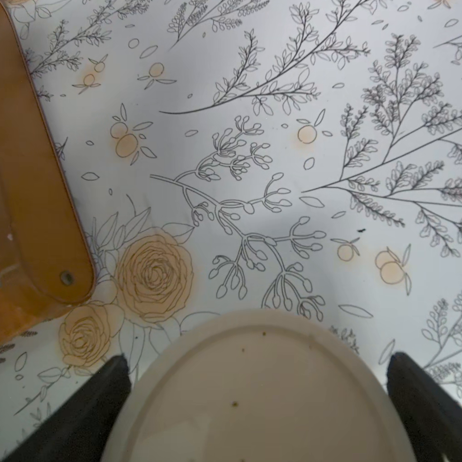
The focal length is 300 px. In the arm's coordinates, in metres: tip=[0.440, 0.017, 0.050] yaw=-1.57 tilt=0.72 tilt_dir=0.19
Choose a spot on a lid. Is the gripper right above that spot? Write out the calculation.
Lid: pixel (253, 413)
Spot straight below the gripper: (256, 371)
Offset right in the picture ≈ 0.002 m
Offset up in the picture ≈ -0.003 m
Picture right, in the arm's axes = (cos(yaw), sin(yaw)) = (cos(-1.57), sin(-1.57)) = (0.001, -1.000)
Picture up, in the arm's axes = (-sin(yaw), cos(yaw)) = (1.000, 0.001)
Move = offset right × picture right + offset up × picture up = 0.002 × (0.001, -1.000) + (-0.003) × (1.000, 0.001) = (-0.003, -0.002) m
Target = tip + move = (0.440, 0.017) + (-0.003, -0.002) = (0.437, 0.015) m
Length of the move = √((-0.003)² + (-0.002)²) = 0.004 m
Lined up (within 0.02 m)? 0.004 < 0.02, so yes
